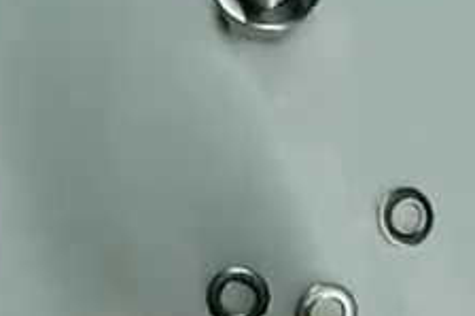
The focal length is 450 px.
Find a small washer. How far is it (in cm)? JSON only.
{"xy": [236, 274], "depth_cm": 13.7}
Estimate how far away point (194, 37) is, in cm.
15.8
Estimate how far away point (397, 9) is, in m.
0.15
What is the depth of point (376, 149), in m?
0.14
